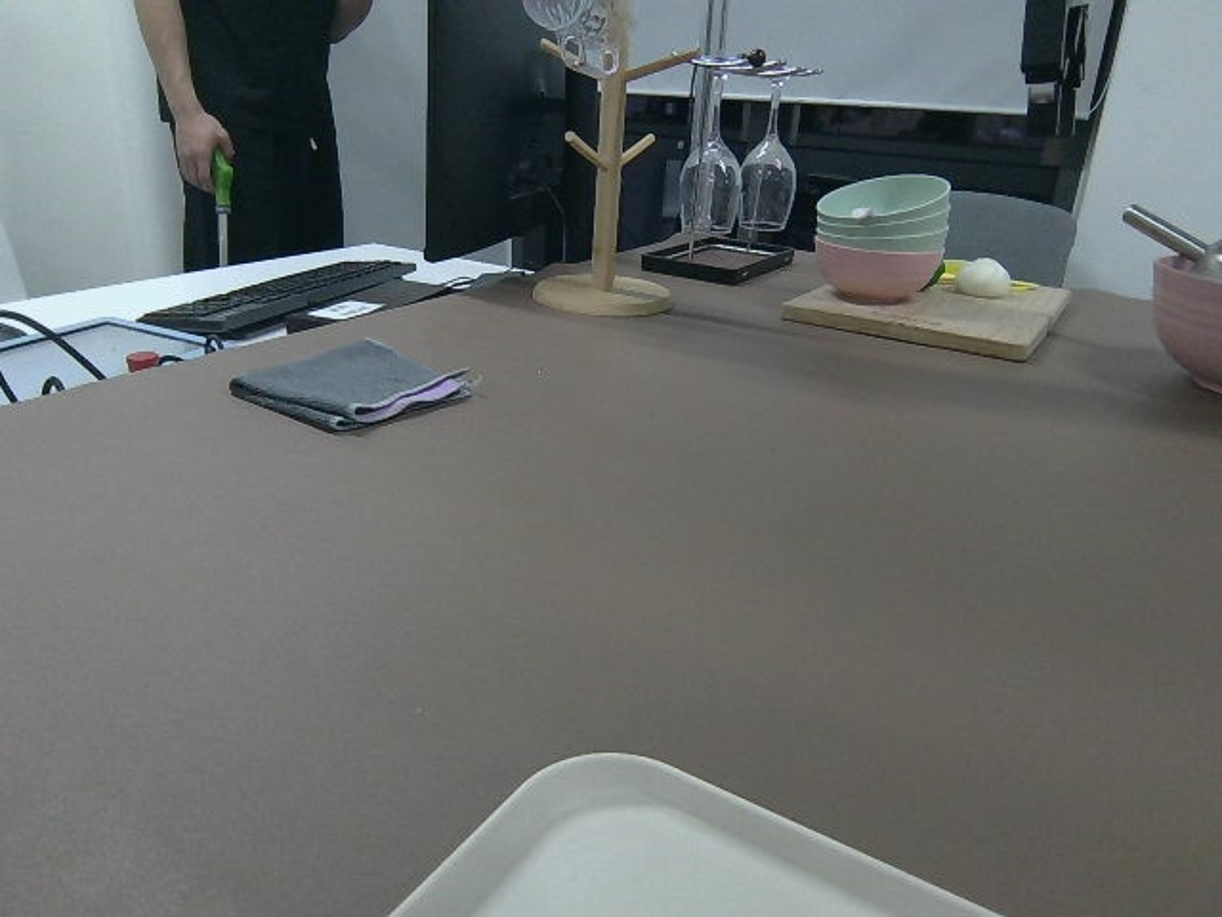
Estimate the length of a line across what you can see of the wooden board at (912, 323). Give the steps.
Physical size ≈ 23.8 cm
Opposite edges: (812, 323), (1053, 323)
Size in the image = 1053 - 812 = 241 px
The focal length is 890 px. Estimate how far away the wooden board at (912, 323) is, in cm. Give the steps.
Distance = focal length × physical size / size in the image = 890 × 23.8 / 241 = 87.9 cm
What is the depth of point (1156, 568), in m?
0.452
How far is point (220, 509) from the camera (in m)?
0.458
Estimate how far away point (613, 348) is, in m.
0.775
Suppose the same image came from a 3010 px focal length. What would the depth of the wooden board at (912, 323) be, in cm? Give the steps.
Distance = focal length × physical size / size in the image = 3010 × 23.8 / 241 = 297.3 cm
